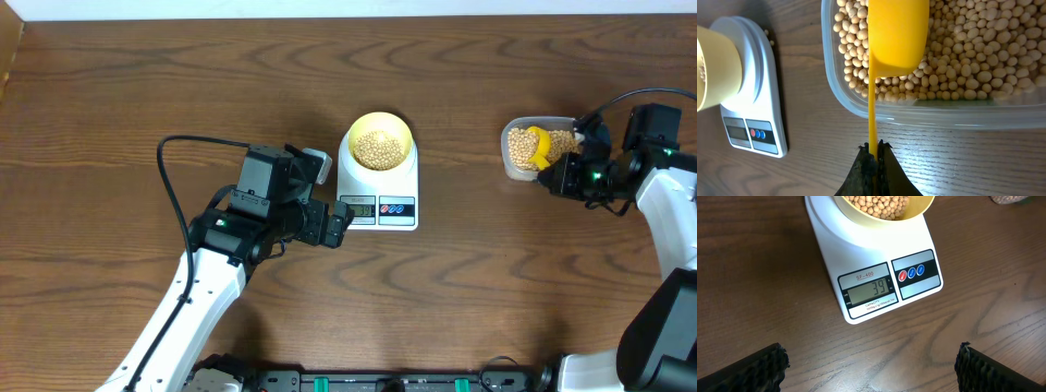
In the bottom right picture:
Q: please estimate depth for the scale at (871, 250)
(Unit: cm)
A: 22.2 cm.
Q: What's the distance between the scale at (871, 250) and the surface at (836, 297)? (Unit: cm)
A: Around 7.5 cm, point to point.
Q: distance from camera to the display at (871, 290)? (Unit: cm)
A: Its depth is about 22.2 cm.
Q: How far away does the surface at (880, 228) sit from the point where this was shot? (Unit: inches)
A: Roughly 7.6 in.
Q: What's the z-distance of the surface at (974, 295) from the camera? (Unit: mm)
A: 292 mm from the camera.
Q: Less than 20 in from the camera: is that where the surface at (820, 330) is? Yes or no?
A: yes
